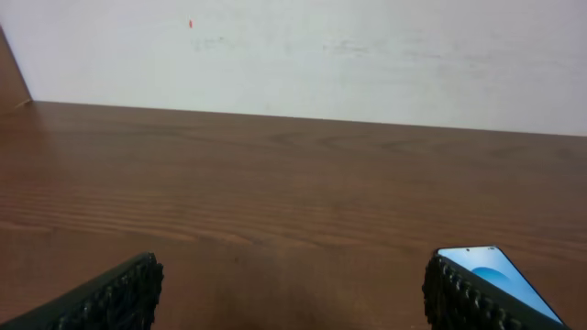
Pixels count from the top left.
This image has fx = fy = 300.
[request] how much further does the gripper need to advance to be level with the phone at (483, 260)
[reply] 16.1 cm
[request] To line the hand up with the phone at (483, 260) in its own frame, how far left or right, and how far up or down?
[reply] 19.5 cm right / 15.1 cm down
